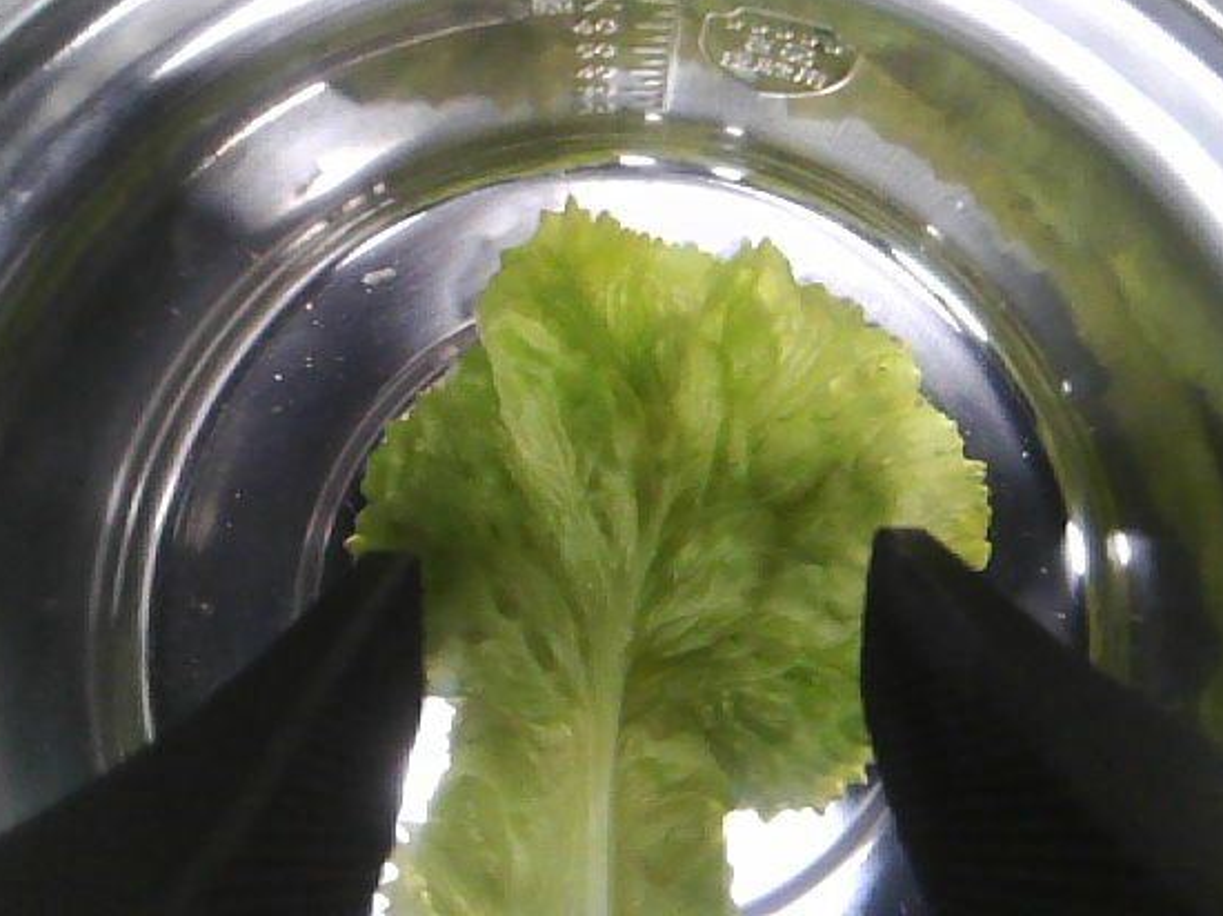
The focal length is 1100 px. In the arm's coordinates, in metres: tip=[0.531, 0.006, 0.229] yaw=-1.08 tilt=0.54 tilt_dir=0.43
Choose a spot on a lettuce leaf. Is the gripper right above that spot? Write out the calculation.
Lettuce leaf: pixel (641, 492)
Where the gripper would land: (611, 574)
Error right in the picture ≈ 0.006 m
Error up in the picture ≈ 0.015 m
Picture right, in the arm's axes = (cos(yaw), sin(yaw)) = (cos(-1.08), sin(-1.08)) = (0.471, -0.882)
Picture up, in the arm's axes = (-sin(yaw), cos(yaw)) = (0.882, 0.471)
Move = error right * picture right + error up * picture up = 0.006 * (0.471, -0.882) + 0.015 * (0.882, 0.471) = (0.016, 0.002) m
New position = tip + move = (0.531, 0.006) + (0.016, 0.002) = (0.547, 0.008) m
Length of the move = sqrt(0.016^2 + 0.002^2) = 0.016 m
Lined up (within 0.02 m)? 0.016 < 0.02, so yes
